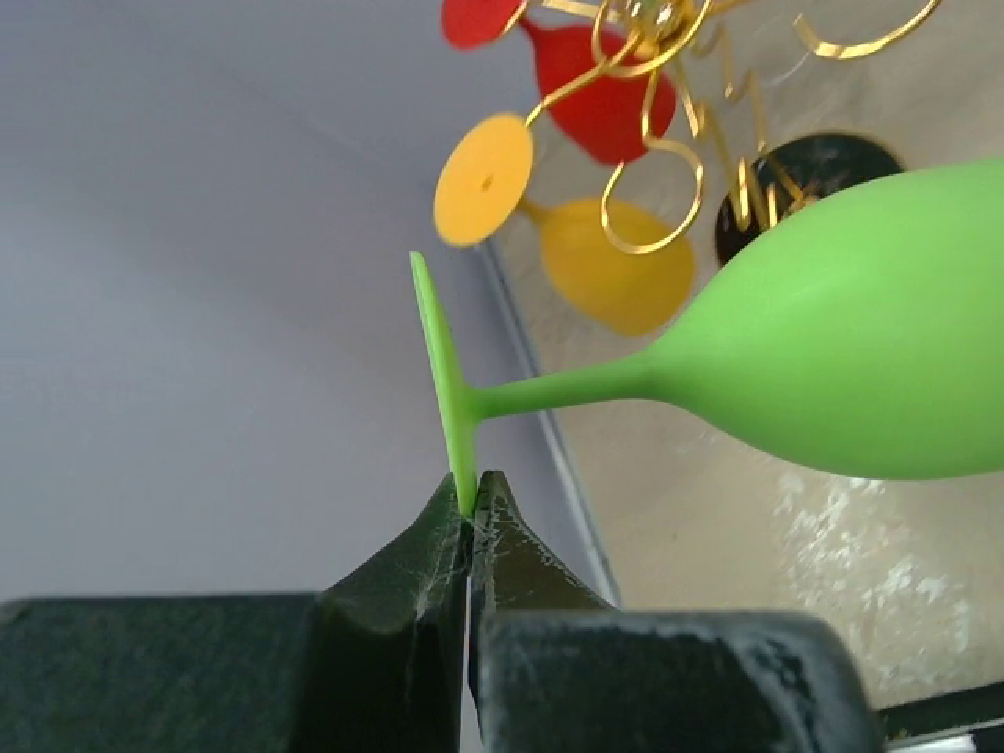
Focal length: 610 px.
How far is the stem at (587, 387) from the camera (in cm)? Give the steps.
Real size ≈ 4.5 cm
Endpoints: (479, 412), (652, 373)
Size in the image = √((652 - 479)² + (412 - 373)²) = 177 px
Depth = focal length × real size / size in the image = 610 × 4.5 / 177 = 15.5 cm
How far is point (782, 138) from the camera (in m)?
0.54
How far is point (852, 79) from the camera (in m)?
0.51
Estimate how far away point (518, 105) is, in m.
0.78
